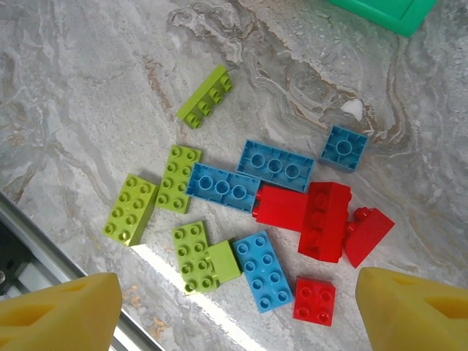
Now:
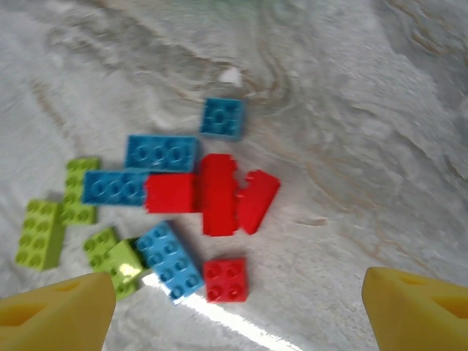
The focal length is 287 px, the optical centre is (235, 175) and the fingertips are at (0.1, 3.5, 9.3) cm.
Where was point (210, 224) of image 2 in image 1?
[317, 247]
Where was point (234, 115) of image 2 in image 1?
[358, 149]
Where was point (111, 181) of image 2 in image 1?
[220, 179]
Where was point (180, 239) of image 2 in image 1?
[274, 251]
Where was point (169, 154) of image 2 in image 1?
[285, 169]
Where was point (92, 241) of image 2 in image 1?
[183, 230]
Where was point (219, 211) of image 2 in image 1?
[329, 238]
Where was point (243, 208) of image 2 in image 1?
[352, 241]
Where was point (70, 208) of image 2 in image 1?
[165, 193]
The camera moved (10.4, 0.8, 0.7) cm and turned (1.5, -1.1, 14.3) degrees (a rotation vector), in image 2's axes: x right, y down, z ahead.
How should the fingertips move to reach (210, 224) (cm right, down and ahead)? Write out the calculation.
Same point in image 1: (317, 247)
Lens distortion: small
Corrected for the turn = (317, 247) rotated by (-1.5, 1.1, -14.3) degrees = (340, 232)
Shift in x = 340 - 210 = 130 px
Pixels from centre = 340 - 235 = 105 px
Depth = (focal length × move right - pixels from centre × move ahead) / shift = (287 × 10.4 - 105 × 0.7) / 130 = (2984.8 - 73.5) / 130 = 2911.3 / 130 = 22.4 cm
Right of the camera = (x - centre x) × depth / focal length = (210 - 235) × 22.4 / 287 = -2.0 cm
Down from the camera = (y - centre y) × depth / focal length = (224 - 175) × 22.4 / 287 = 3.8 cm
Offset = (right, down, depth) - fingertips = (-2.0, 3.8, 22.4) - (0.1, 3.5, 9.3) = (-2.1, 0.3, 13.1) cm
If I closed now, would that point be between the fingertips? no
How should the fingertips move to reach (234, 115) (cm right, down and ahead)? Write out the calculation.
Same point in image 1: (358, 149)
Lens distortion: small
Corrected for the turn = (358, 149) rotated by (-1.5, 1.1, -14.3) degrees = (355, 126)
Shift in x = 355 - 234 = 121 px
Pixels from centre = 355 - 235 = 120 px
Depth = (focal length × move right - pixels from centre × move ahead) / shift = (287 × 10.4 - 120 × 0.7) / 121 = (2984.8 - 84) / 121 = 2900.8 / 121 = 24.0 cm
Right of the camera = (x - centre x) × depth / focal length = (234 - 235) × 24.0 / 287 = -0.1 cm
Down from the camera = (y - centre y) × depth / focal length = (115 - 175) × 24.0 / 287 = -5.0 cm
Offset = (right, down, depth) - fingertips = (-0.1, -5.0, 24.0) - (0.1, 3.5, 9.3) = (-0.2, -8.5, 14.7) cm
If I closed now, would that point be between the fingertips? no
